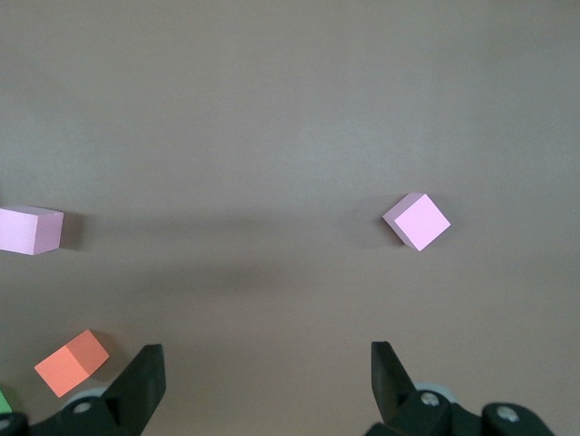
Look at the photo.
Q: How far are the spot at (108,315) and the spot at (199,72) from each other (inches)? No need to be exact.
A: Approx. 16 inches
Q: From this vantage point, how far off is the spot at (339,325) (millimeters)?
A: Approx. 579 millimeters
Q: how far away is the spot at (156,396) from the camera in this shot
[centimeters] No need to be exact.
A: Approx. 14 centimeters
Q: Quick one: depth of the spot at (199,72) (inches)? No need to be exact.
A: Approx. 21 inches
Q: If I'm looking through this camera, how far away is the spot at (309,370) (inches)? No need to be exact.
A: Approx. 23 inches
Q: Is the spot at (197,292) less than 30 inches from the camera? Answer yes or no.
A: Yes
